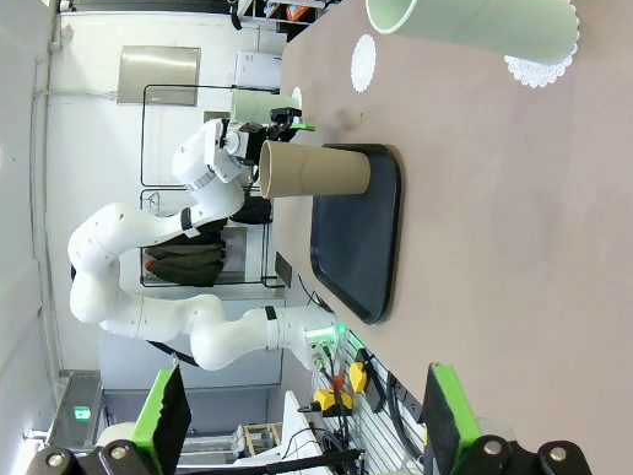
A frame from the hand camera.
From the camera, how far is the spot at (x=3, y=356)?
Answer:
281.4 cm.
From the camera, how far is the spot at (x=115, y=160)?
Answer:
417.0 cm.
From the camera, how far is the spot at (x=463, y=290)?
Answer:
45.6 cm.
From the camera, how far is the spot at (x=178, y=290)?
Answer:
437.0 cm.
